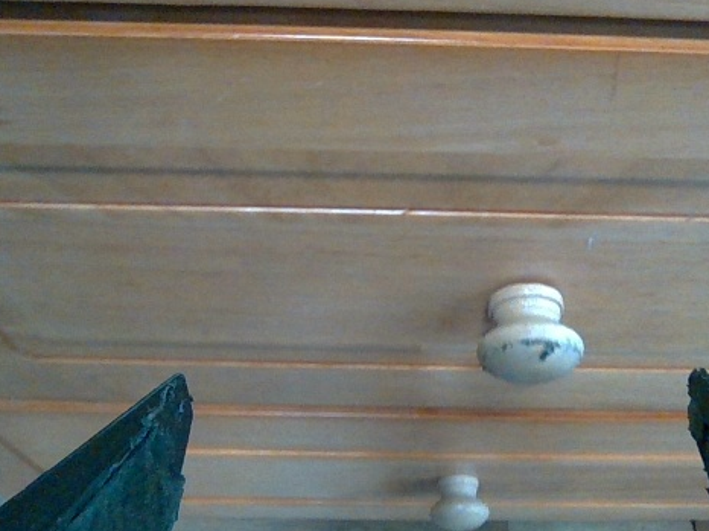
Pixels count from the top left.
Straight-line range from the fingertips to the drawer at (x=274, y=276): 2.2 inches.
